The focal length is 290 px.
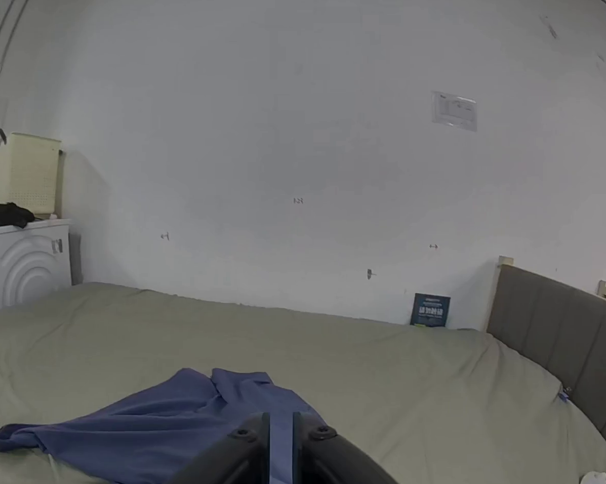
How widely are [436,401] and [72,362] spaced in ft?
3.019

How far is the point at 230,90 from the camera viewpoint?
126.9cm

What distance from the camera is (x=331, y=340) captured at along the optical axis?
91.3cm

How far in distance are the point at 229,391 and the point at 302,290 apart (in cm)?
77.7

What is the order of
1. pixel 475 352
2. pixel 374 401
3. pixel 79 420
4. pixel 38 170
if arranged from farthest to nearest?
1. pixel 38 170
2. pixel 475 352
3. pixel 374 401
4. pixel 79 420

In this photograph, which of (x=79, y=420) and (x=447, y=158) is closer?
(x=79, y=420)

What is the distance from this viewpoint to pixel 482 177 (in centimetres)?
117.6

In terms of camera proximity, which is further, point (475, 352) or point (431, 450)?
point (475, 352)

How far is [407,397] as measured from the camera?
59.0cm

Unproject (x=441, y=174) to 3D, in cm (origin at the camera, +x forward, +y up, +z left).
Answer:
(120.0, 31.4, -61.0)

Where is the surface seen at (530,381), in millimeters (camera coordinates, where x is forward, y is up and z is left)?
(611, -362, -674)

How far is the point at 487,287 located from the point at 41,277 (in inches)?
86.44

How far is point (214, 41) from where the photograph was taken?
1.260 metres

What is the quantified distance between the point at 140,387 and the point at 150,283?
0.970m

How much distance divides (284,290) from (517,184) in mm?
1229

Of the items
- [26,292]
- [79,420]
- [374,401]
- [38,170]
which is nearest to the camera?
[79,420]

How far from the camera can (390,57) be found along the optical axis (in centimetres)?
118.5

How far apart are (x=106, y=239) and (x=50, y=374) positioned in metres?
1.094

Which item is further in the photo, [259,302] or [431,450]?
[259,302]

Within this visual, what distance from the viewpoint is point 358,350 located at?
2.803 feet

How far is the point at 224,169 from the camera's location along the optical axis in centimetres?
129.6

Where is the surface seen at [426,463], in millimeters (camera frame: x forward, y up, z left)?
(380, -375, -231)

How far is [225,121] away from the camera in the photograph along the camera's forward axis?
128.1 centimetres
